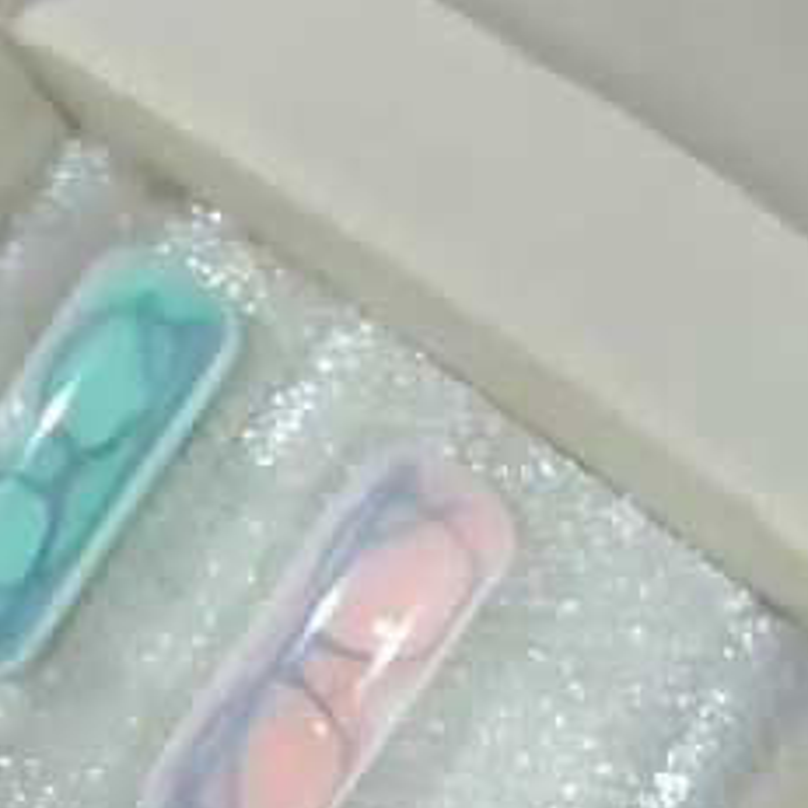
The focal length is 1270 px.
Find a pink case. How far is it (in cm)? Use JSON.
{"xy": [410, 550], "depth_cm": 44.8}
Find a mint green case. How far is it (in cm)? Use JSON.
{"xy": [138, 355], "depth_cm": 44.3}
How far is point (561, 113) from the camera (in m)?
0.399
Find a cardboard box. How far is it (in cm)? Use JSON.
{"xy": [480, 201], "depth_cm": 37.7}
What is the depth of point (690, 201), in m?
0.392
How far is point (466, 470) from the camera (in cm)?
45.2
